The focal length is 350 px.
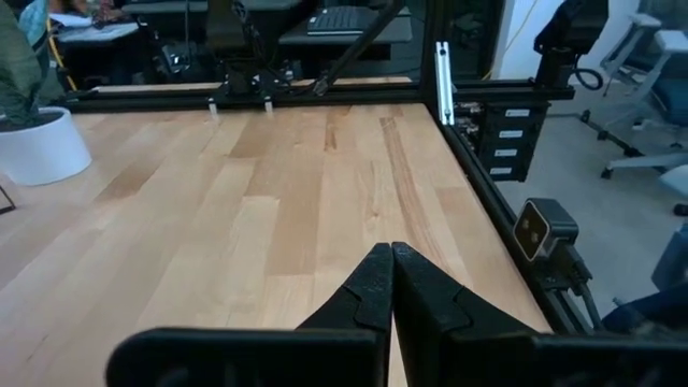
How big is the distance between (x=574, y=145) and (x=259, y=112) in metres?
2.411

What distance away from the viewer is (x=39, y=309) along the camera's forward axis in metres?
0.296

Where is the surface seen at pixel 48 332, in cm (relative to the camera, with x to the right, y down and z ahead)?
(-24.0, 10.9, 27.6)

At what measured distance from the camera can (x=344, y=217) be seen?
39.2 cm

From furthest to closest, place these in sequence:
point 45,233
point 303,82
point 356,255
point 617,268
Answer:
point 617,268
point 303,82
point 45,233
point 356,255

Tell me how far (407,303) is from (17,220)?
50.7 centimetres

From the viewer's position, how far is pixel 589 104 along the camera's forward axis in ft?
9.122

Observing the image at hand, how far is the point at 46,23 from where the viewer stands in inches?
16.73

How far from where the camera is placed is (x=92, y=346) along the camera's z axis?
0.266 meters

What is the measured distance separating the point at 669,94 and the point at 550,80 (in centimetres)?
162.2

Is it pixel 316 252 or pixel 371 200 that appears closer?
pixel 316 252

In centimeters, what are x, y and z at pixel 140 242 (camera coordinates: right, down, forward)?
(-21.8, 4.7, 36.4)

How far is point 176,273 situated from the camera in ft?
1.071

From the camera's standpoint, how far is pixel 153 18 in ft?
3.166

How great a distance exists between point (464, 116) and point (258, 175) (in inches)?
17.68

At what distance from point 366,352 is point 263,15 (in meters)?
1.037

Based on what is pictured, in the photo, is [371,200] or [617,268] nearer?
[371,200]

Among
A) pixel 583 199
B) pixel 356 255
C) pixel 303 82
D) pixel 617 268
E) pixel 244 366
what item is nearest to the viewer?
pixel 244 366

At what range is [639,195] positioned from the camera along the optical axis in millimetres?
1855

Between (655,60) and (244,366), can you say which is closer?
(244,366)

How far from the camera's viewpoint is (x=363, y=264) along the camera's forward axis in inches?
3.44

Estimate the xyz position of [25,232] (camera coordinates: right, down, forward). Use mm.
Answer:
(-357, 39, 381)

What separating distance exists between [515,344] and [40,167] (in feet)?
1.950
